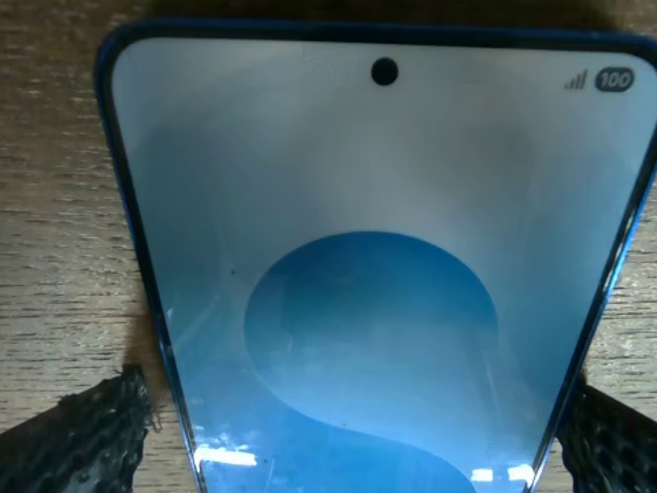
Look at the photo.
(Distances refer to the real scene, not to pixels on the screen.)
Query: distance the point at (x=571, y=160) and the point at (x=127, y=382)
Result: 91 millimeters.
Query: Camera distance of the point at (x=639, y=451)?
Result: 68 millimeters.
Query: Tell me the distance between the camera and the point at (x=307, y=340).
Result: 80 millimeters.
